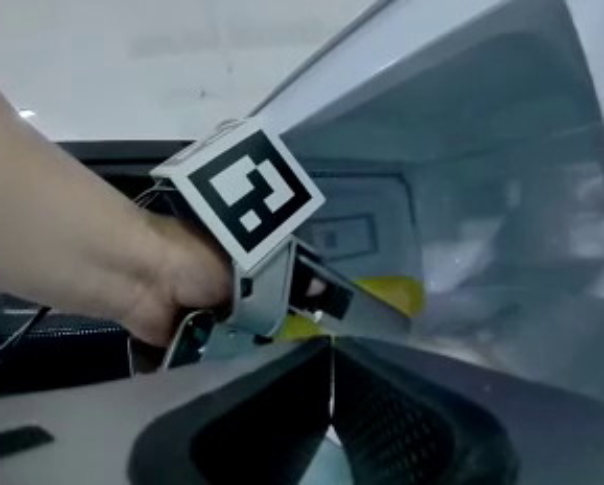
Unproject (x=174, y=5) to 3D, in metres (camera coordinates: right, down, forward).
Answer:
(-1.550, -2.610, 2.876)

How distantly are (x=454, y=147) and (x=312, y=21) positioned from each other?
4087mm

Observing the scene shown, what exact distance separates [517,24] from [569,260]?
287 mm

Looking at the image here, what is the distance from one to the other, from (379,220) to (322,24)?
13.487 feet

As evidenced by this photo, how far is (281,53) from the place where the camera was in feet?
13.262

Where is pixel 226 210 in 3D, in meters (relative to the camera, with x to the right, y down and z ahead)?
(-0.038, -0.015, 0.157)

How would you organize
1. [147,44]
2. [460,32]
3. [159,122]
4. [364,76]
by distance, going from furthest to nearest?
[159,122], [147,44], [364,76], [460,32]

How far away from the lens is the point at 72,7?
8.268ft

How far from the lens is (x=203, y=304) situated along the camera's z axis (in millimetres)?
179

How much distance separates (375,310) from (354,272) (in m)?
0.192

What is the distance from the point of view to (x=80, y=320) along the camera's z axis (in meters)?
0.278

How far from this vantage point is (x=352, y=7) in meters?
3.134

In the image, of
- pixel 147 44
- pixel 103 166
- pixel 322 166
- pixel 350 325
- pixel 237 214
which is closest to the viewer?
pixel 237 214

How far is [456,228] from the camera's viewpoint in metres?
0.377

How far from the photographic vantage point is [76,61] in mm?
3170

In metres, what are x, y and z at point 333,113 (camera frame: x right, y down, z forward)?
(0.016, -0.069, 0.160)

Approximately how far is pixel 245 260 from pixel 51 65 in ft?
14.945

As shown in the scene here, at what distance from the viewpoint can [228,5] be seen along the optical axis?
2990mm

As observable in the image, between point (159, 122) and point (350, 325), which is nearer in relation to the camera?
point (350, 325)

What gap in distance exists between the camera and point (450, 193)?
0.375 m

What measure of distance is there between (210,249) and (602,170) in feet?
1.119

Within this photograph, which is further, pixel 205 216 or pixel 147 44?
pixel 147 44
